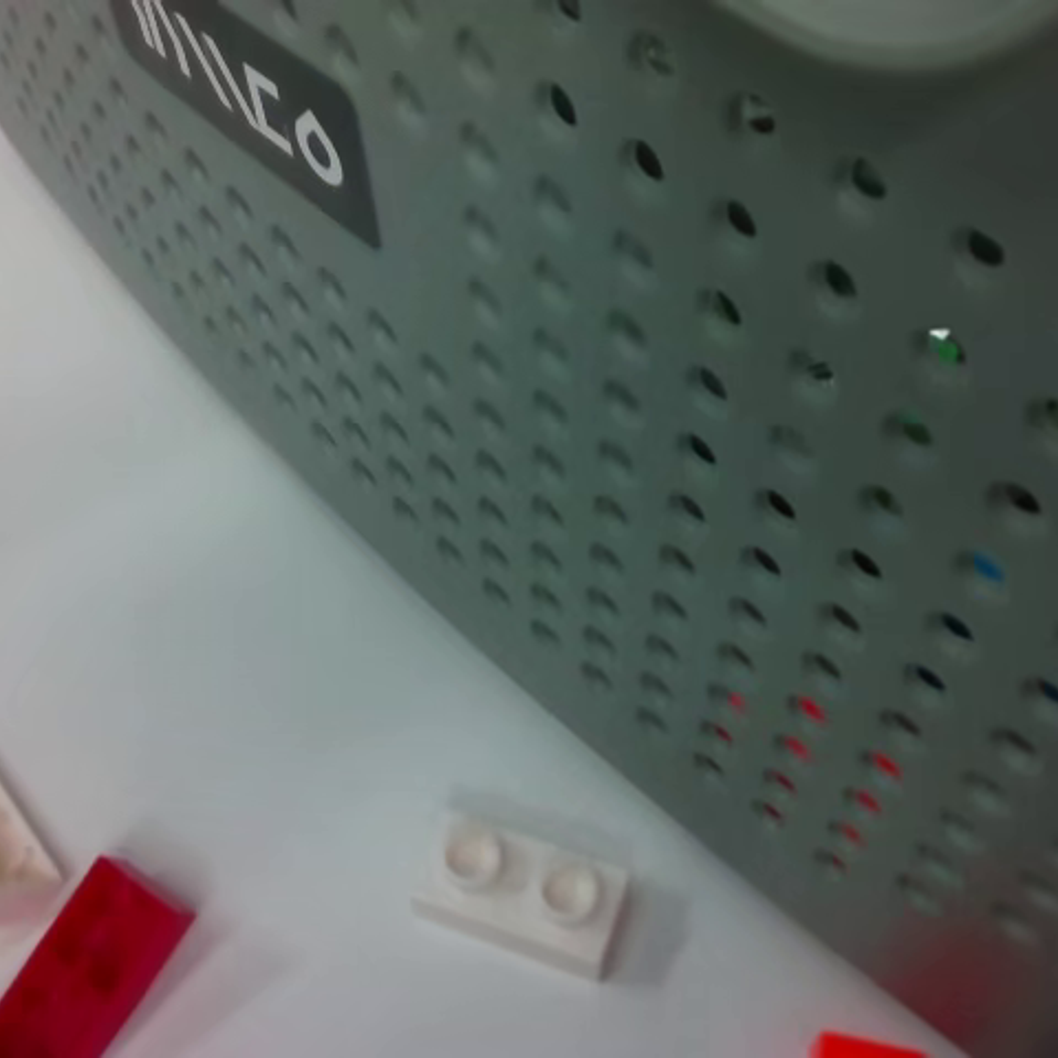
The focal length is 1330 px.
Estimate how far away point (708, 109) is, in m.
0.101
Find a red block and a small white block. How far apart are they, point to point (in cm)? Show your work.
Red block: at (117, 931), depth ≈ 19.7 cm
Small white block: at (543, 902), depth ≈ 20.5 cm
Gap across the image ≈ 6.2 cm
Depth gap = 20.5 - 19.7 = 0.8 cm
Straight-line distance = √(gap across the image² + depth gap²) = √(6.2² + 0.8²) = 6.3 cm
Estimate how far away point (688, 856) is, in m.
0.213
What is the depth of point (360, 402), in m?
0.194
